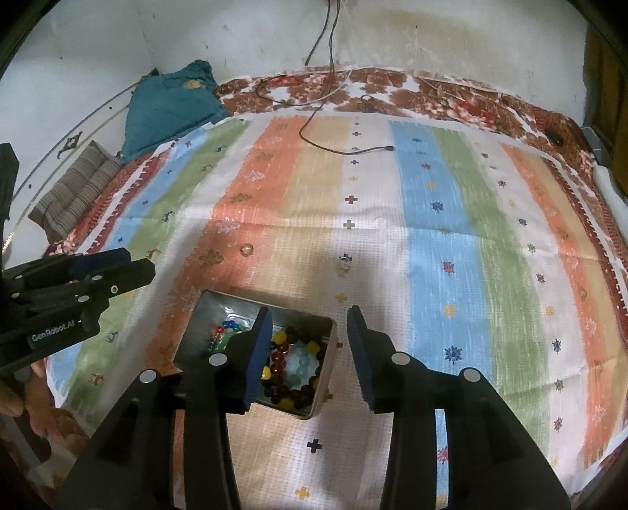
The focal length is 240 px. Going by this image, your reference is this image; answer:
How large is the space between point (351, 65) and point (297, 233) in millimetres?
788

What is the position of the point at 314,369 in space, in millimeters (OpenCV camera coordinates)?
(1, 117, 232)

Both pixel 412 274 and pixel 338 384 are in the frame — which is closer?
pixel 338 384

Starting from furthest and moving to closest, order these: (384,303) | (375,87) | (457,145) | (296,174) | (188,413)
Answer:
1. (375,87)
2. (457,145)
3. (296,174)
4. (384,303)
5. (188,413)

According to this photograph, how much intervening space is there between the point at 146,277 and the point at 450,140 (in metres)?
0.637

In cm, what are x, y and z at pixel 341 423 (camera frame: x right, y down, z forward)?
(2.8, 16.3, 19.5)

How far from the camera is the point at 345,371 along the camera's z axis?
0.751ft

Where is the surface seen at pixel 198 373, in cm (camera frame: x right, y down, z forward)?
(-3.9, 4.0, 6.9)

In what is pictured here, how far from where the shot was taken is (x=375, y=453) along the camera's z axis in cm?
16.9

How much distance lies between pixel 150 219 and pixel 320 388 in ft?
1.447

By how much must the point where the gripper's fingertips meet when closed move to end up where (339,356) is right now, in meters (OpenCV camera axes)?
(0.027, 0.069, 0.111)

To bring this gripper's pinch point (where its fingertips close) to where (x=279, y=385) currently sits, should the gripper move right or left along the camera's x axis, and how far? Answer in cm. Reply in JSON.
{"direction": "left", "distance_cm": 3.5}

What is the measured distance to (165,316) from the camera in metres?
0.274

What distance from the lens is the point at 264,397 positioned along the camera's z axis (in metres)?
0.217

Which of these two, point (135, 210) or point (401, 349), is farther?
point (135, 210)

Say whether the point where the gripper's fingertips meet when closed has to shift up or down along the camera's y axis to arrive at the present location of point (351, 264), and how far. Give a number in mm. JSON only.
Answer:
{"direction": "up", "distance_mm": 27}

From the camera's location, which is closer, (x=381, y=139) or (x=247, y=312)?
(x=247, y=312)

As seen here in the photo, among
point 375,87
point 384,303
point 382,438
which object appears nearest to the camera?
point 382,438

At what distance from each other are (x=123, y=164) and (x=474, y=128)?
1116 millimetres

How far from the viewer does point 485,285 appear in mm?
261

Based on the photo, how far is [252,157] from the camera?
0.474 metres

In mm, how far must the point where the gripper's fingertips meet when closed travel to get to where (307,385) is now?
133

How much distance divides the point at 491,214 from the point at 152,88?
1231 millimetres

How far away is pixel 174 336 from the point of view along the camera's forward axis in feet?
0.844

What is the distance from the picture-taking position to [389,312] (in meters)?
0.260

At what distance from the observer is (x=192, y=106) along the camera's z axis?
62.8 centimetres

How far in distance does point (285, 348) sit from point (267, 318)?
142mm
